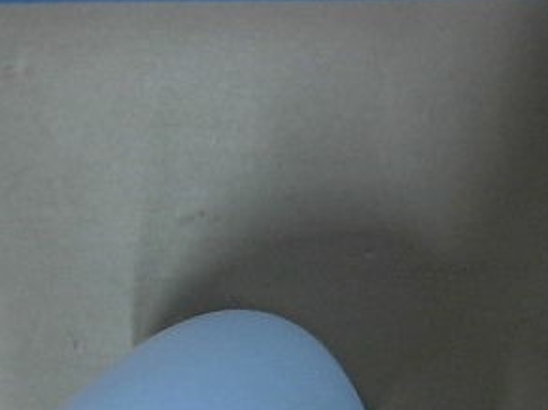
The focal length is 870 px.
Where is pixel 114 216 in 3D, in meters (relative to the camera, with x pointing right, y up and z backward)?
(-0.037, -0.003, -0.212)

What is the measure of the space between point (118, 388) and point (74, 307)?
58mm

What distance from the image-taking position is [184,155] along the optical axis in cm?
20.6

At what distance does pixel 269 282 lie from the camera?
0.693 feet

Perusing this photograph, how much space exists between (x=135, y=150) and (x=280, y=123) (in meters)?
0.034

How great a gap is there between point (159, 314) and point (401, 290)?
5.9 centimetres

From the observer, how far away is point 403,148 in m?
0.200

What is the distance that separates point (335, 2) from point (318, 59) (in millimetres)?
13

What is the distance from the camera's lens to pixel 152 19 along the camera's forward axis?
200 millimetres

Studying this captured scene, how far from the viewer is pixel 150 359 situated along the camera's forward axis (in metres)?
0.182

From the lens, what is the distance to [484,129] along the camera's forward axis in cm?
19.7

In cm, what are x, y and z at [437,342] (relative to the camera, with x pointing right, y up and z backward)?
(4.0, -3.4, -21.0)

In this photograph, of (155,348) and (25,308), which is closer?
(155,348)

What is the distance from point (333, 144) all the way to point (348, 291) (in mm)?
36

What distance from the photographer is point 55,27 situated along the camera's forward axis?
0.666 ft

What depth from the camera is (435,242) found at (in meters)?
0.204

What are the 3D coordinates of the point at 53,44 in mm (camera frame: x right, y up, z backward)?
(-49, 36, -204)

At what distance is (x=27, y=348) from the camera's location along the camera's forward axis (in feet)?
0.728

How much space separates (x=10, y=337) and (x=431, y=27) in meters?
0.126
